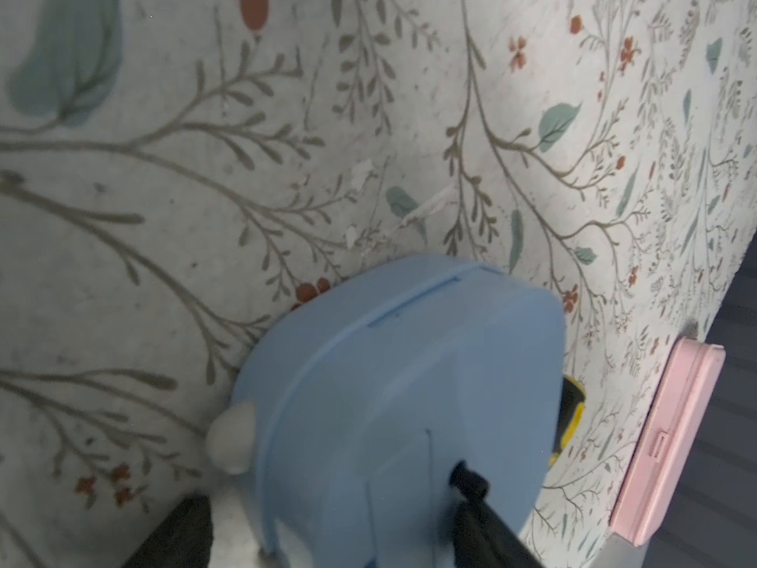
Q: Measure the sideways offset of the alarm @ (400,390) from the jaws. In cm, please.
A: 1.1 centimetres right
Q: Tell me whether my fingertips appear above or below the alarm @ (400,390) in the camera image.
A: below
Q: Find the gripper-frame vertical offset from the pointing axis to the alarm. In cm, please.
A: 4.1 centimetres up
